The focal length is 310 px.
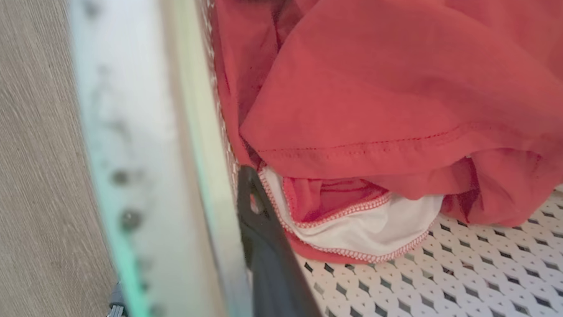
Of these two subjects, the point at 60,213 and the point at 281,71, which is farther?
the point at 60,213

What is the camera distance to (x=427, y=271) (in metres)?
0.17

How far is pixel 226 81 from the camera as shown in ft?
0.45

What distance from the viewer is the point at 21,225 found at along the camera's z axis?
0.36 meters

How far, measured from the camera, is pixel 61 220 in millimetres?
372

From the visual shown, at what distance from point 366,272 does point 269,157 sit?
0.08 meters

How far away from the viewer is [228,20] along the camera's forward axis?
132 millimetres

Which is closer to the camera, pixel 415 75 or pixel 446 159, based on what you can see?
pixel 415 75

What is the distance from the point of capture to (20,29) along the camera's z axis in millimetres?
294

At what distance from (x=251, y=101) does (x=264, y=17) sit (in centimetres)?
4.0

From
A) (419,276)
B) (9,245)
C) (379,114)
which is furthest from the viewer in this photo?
(9,245)

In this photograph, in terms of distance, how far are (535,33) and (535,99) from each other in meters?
0.04

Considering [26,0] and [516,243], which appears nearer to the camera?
[516,243]

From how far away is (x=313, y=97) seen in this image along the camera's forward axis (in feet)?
0.44

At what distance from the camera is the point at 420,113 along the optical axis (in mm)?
138

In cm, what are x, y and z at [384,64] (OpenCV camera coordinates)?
(4.0, -3.7, 12.3)

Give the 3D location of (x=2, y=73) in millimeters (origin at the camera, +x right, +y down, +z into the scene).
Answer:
(-322, -98, 301)

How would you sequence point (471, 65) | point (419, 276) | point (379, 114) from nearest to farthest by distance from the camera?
1. point (471, 65)
2. point (379, 114)
3. point (419, 276)

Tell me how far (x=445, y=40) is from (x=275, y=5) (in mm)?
76

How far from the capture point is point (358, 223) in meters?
0.16

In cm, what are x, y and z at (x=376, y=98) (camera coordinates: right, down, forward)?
(4.0, -2.6, 13.5)

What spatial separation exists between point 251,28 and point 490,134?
11.8 cm
